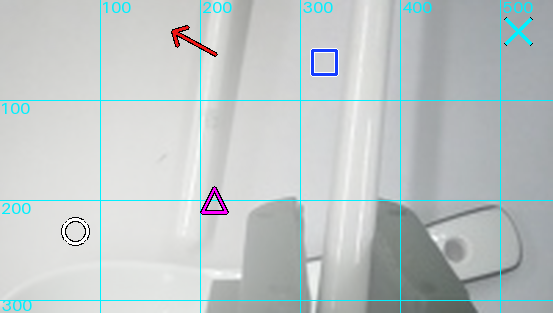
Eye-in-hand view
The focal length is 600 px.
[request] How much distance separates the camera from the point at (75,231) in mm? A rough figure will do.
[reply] roughly 160mm
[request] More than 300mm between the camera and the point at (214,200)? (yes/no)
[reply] no
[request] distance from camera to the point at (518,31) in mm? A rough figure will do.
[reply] roughly 171mm
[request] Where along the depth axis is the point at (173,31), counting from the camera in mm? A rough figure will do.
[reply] roughly 174mm
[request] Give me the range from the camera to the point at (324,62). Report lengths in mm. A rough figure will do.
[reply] roughly 170mm
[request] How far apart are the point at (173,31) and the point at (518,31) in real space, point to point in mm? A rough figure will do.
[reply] roughly 97mm
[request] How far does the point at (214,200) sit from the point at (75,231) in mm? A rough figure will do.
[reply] roughly 38mm
